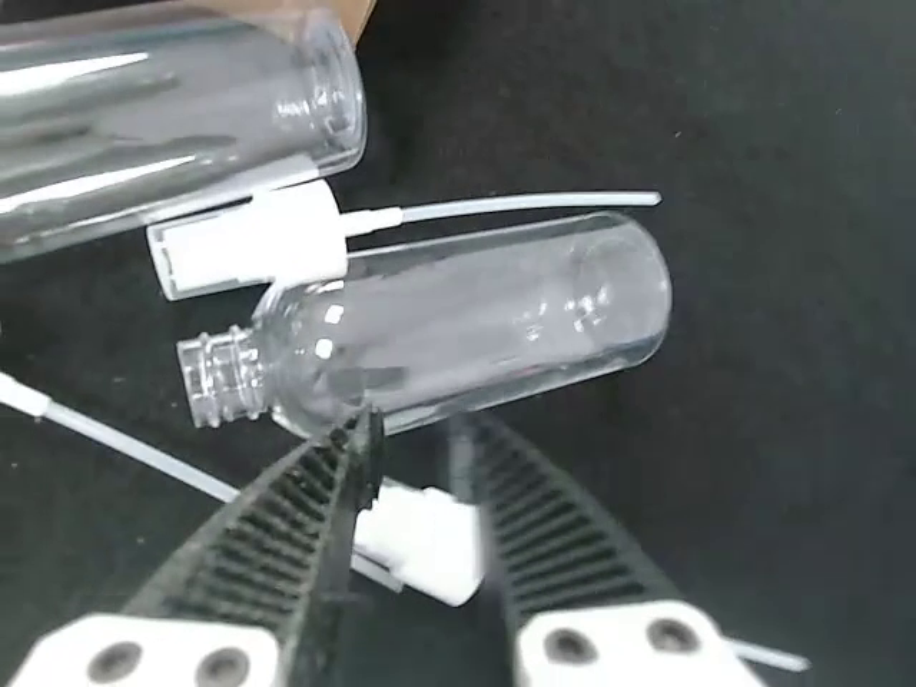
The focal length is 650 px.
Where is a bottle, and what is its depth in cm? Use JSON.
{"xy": [440, 328], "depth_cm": 13.8}
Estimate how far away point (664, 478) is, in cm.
19.0
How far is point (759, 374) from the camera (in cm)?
20.8
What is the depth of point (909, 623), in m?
0.209
